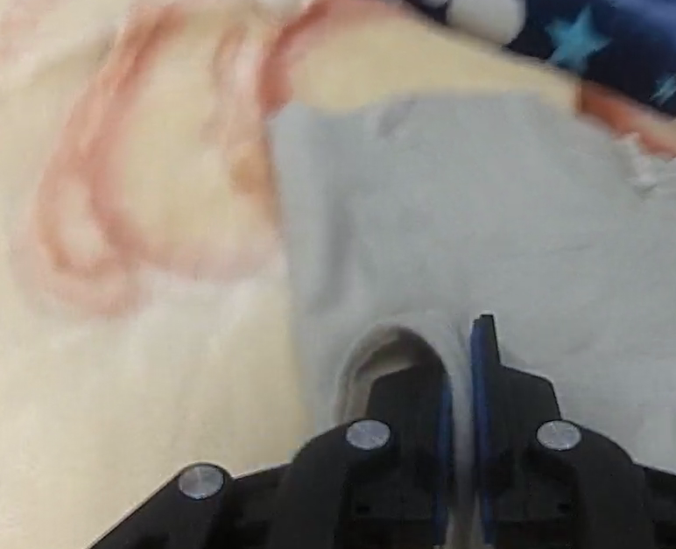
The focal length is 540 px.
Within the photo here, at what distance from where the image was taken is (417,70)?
32.5 centimetres

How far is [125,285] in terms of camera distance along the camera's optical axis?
0.17 m

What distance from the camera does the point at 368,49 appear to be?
0.32m

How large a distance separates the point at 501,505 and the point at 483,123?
0.27 meters

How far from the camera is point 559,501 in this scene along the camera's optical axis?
78mm

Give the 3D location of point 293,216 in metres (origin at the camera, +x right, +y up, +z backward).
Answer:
(-0.017, 0.022, -0.208)

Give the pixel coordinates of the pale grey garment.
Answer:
[543, 232]

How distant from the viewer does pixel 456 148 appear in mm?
287

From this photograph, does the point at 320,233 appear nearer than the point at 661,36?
Yes

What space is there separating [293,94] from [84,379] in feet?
0.58

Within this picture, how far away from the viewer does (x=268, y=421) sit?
0.520 ft

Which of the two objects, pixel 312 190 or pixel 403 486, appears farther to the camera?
pixel 312 190

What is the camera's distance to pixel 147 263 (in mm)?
180

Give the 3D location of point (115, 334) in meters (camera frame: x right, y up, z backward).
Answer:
(-0.072, -0.021, -0.161)

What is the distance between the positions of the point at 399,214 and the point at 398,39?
6.56 inches

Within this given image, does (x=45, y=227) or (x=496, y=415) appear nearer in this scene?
(x=496, y=415)

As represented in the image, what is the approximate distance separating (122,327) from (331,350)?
0.07m

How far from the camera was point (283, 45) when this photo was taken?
0.29m
